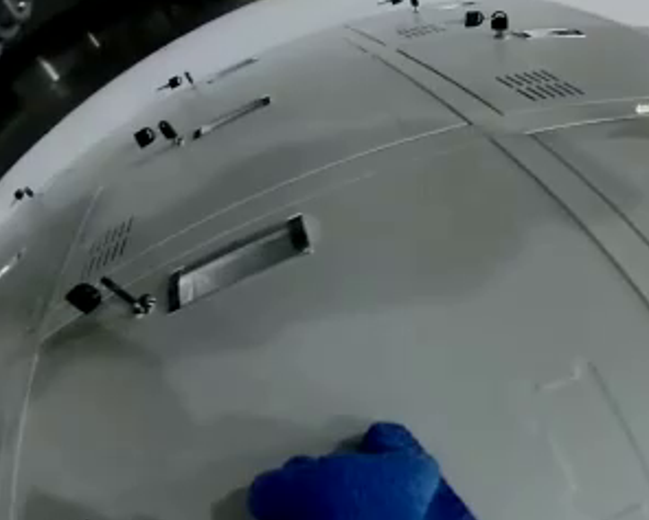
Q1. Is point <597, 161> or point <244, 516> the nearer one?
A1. Point <244, 516>

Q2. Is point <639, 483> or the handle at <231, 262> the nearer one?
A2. Point <639, 483>

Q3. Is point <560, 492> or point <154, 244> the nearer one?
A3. Point <560, 492>

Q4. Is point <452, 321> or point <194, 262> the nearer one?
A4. Point <452, 321>

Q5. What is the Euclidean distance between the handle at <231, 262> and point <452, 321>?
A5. 14.6 cm

